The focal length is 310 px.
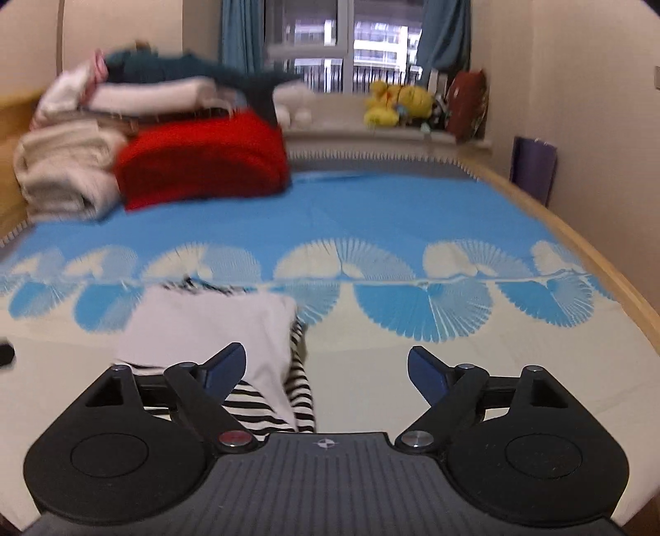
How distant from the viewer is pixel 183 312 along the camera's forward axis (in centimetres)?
38.5

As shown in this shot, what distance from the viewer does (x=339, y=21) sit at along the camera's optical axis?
1618 millimetres

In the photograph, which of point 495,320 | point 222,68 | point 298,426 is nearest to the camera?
point 298,426

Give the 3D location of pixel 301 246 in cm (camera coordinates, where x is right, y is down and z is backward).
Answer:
(-5.9, -7.0, -68.9)

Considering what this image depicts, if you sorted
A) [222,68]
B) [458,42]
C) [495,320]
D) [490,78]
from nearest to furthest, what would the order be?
[495,320]
[222,68]
[490,78]
[458,42]

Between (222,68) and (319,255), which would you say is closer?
(319,255)

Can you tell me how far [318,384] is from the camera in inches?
15.30

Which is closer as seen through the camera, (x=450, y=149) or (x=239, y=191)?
(x=239, y=191)

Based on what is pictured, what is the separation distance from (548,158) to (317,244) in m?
1.161

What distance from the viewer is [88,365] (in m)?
0.382

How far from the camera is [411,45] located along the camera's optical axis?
1.715 m

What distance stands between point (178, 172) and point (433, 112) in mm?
1224

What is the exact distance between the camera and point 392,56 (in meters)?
1.776

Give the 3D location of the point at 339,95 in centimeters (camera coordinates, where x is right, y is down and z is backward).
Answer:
(8.5, -127.2, -188.1)

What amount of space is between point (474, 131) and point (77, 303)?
1660 mm

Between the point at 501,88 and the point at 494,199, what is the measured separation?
70.1 cm

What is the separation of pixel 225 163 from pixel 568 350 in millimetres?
971

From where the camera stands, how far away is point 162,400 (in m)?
0.078

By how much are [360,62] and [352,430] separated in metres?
2.277

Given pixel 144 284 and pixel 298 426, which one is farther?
pixel 144 284

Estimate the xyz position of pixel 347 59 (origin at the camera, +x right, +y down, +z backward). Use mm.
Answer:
(139, -1549, -1797)

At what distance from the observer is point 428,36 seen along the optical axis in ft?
4.733

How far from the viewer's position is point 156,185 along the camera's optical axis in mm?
873
